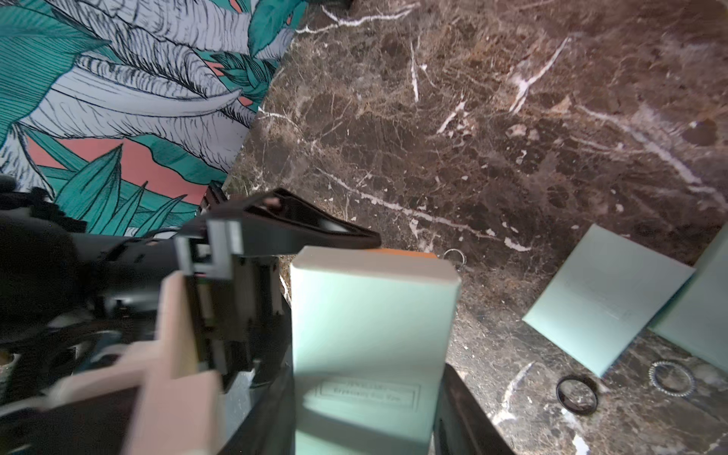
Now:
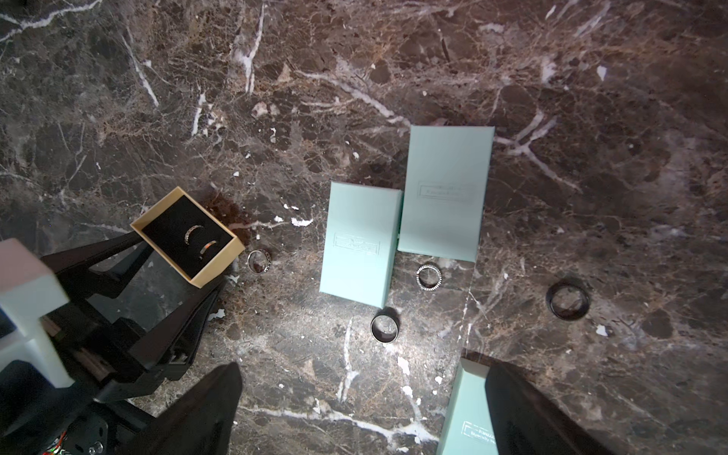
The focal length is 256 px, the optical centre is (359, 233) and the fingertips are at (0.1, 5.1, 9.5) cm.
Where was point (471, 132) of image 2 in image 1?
out of view
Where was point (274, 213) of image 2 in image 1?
[488, 225]
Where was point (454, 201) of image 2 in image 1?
out of view
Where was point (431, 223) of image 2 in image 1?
out of view
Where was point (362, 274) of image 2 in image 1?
[590, 331]
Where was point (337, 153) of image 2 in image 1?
[594, 197]
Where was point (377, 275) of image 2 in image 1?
[610, 341]
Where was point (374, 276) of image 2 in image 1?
[605, 340]
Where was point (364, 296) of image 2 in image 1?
[582, 355]
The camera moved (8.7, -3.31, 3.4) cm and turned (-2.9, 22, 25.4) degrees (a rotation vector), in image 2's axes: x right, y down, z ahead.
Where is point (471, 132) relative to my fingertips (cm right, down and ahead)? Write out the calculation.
Same point in image 1: out of view, so can't triangulate
Depth ≈ 16.1 cm
Right of the camera ≈ 7.0 cm
Down from the camera ≈ -5.9 cm
Offset = (right, down, depth) − fingertips = (7.0, -5.9, 16.1) − (0.1, 5.1, 9.5) = (6.9, -11.0, 6.6) cm
Between the fingers? no
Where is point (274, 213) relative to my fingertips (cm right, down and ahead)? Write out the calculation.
Same point in image 1: (488, 225)
Lens distortion: small
Corrected for the turn = (488, 225) rotated by (2.9, -22, -25.4) degrees = (367, 184)
Disparity in x = 367 − 274 = 93 px
Pixels from centre = 367 − 359 = 8 px
Depth = (focal length × move right − pixels from centre × move ahead) ÷ disparity = (256 × 8.7 − 8 × 3.4) ÷ 93 = (2227.2 − 27.2) ÷ 93 = 2200 ÷ 93 = 23.7 cm
Right of the camera ≈ -7.9 cm
Down from the camera ≈ -1.7 cm
Offset = (right, down, depth) − fingertips = (-7.9, -1.7, 23.7) − (0.1, 5.1, 9.5) = (-8.0, -6.8, 14.2) cm
Between the fingers? no
